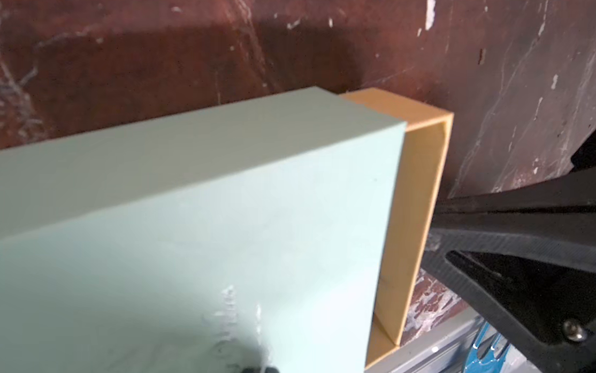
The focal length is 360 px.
**Question:** What's the distance from my viewpoint to the mint-green box @ (137, 254)?
**Answer:** Roughly 60 mm

**Question:** What's the distance from my viewpoint to the point at (37, 153)?
**Answer:** Roughly 69 mm

**Question:** What's the depth of the point at (572, 365) in this frame?
**Answer:** Roughly 140 mm

**Question:** For this image, determine the depth of the point at (251, 70).
**Answer:** Roughly 98 mm

